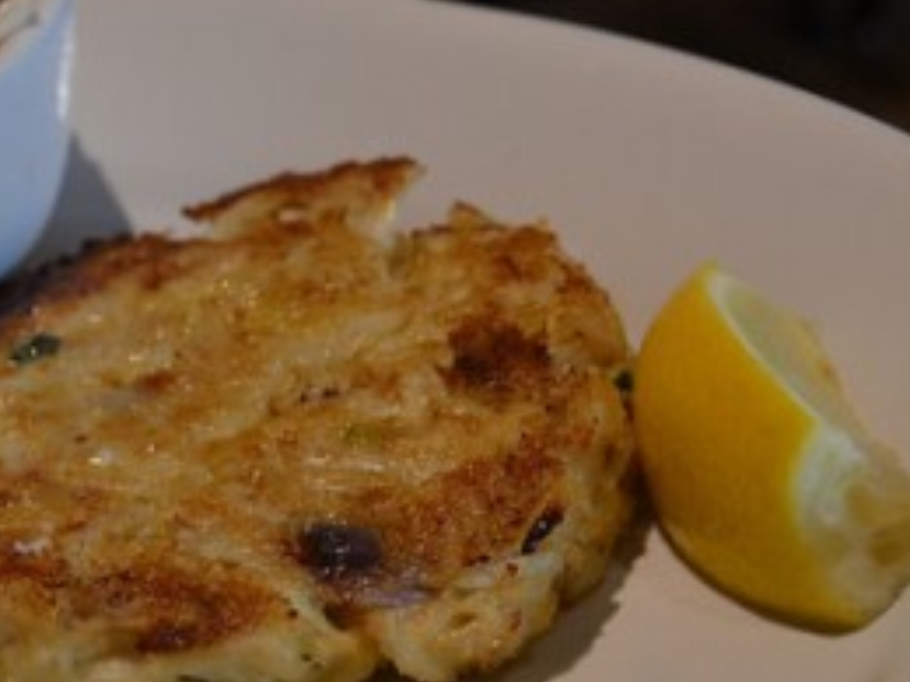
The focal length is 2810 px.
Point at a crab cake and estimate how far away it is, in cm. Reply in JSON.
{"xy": [243, 466], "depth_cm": 38.0}
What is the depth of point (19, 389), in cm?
40.4
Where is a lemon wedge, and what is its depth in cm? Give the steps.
Position in the image: (771, 463)
Edge pixels: (666, 306), (876, 613)
Size in pixels = √((876 - 666)² + (613 - 306)²) = 372 px
Actual size ≈ 4.9 cm
Depth = focal length · actual size / size in pixels = 2810 · 4.9 / 372 = 37.0 cm
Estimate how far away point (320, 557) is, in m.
0.366
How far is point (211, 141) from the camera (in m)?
0.477
